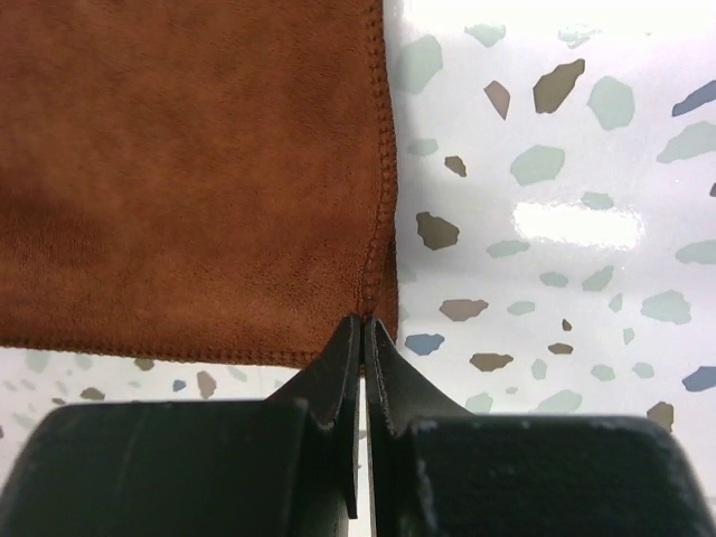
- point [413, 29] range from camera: 6.1 inches.
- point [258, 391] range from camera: 9.7 inches.
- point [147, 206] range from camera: 7.9 inches.
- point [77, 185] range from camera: 8.0 inches.
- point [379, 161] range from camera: 6.7 inches.
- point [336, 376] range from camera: 3.6 inches.
